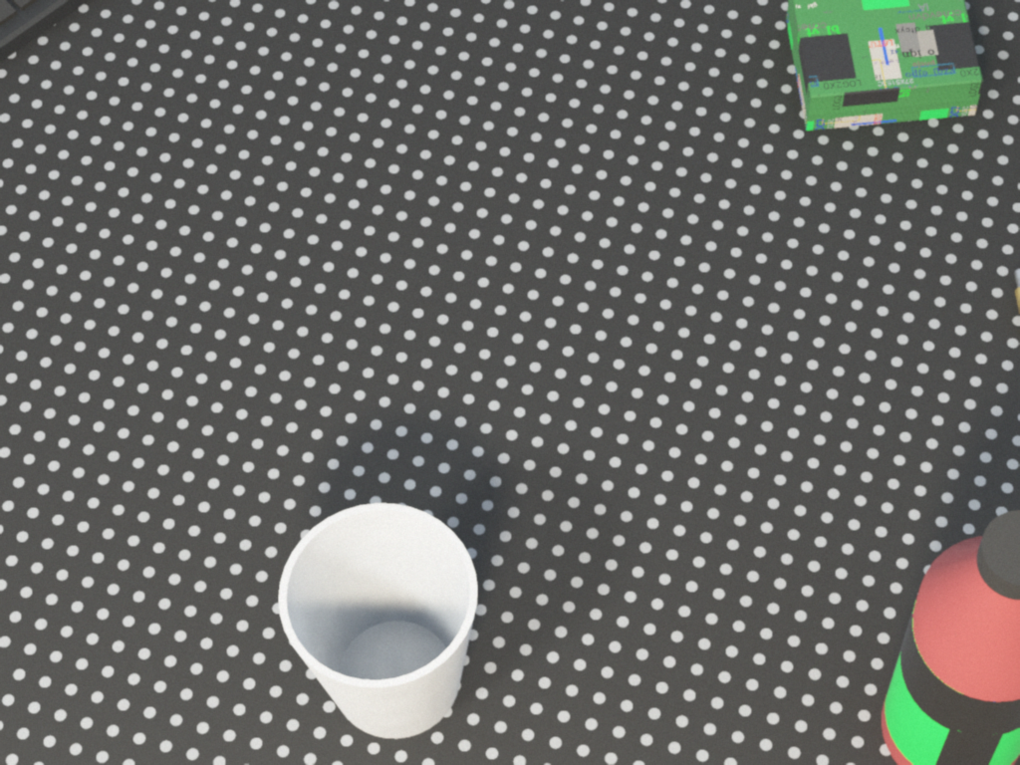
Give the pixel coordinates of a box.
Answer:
(883, 61)

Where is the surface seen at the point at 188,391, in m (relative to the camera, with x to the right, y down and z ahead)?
(-0.152, 0.004, 1.080)

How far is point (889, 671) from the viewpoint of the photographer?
1.00 meters

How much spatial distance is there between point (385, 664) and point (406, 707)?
0.06 m

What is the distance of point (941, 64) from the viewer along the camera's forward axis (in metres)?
1.12

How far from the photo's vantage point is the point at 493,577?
1.03 m

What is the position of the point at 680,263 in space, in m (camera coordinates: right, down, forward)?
(0.082, -0.057, 1.104)

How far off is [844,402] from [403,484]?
0.21 metres

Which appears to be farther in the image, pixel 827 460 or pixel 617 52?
pixel 617 52

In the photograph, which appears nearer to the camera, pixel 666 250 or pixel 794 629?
pixel 794 629

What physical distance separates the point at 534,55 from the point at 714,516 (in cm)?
27.2

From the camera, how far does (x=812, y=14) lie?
1.13m

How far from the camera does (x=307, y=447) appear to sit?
3.489ft

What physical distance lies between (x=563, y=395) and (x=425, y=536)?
148 mm

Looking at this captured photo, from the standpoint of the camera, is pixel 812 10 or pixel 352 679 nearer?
pixel 352 679

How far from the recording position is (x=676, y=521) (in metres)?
1.04

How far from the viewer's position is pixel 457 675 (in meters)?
0.96

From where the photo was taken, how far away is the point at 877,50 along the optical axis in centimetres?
112.3
